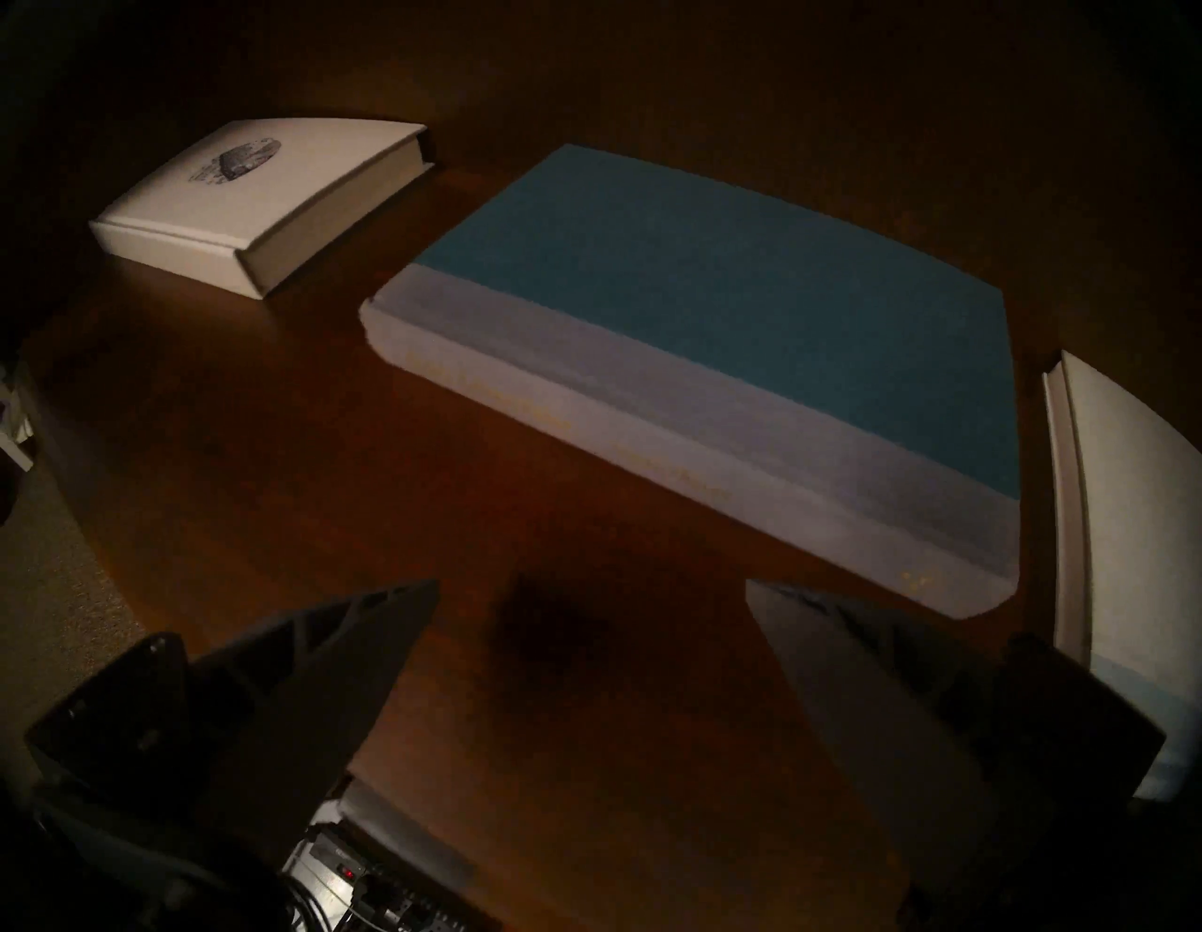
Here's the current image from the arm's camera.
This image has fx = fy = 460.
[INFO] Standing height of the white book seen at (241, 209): 0.032 m
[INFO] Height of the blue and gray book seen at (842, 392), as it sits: 0.031 m
